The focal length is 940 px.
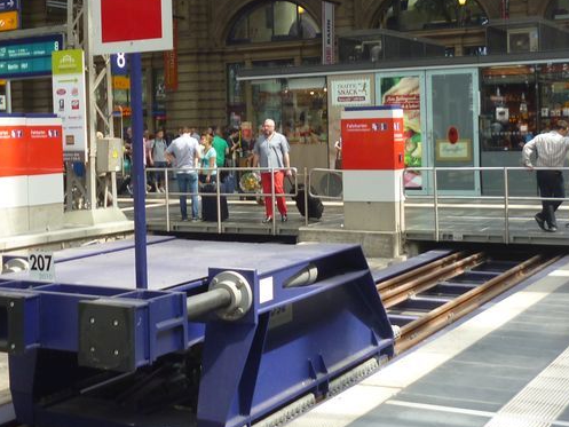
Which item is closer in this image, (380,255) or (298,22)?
(380,255)

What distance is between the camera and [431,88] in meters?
18.2

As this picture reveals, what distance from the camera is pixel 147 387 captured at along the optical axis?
6.17 metres

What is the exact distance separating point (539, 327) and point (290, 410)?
313 cm

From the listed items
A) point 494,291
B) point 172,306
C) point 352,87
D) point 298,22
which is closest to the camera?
point 172,306

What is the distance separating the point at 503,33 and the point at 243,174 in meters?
7.04

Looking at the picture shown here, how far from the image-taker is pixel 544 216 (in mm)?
14420

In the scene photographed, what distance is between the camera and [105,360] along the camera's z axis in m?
4.66

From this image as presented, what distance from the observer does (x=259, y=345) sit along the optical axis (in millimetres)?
5742

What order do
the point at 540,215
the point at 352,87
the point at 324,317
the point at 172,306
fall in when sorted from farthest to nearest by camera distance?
the point at 352,87, the point at 540,215, the point at 324,317, the point at 172,306

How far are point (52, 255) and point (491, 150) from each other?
13396mm

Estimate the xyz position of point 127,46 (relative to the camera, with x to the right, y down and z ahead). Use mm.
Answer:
(-917, -976, 5382)

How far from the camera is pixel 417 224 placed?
1519 centimetres

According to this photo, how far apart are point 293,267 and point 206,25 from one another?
31364 millimetres

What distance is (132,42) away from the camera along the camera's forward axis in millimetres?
5374

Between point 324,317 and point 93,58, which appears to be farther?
point 93,58

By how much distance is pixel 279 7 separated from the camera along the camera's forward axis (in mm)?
35733

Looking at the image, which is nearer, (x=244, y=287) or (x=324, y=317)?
(x=244, y=287)

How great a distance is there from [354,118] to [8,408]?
846 centimetres

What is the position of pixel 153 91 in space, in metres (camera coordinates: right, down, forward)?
(-5.24, -4.91, 37.15)

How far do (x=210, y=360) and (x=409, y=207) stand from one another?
41.3 feet

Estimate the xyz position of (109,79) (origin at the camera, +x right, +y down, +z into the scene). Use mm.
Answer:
(-2879, -2197, 15148)

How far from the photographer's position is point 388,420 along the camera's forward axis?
5803 millimetres
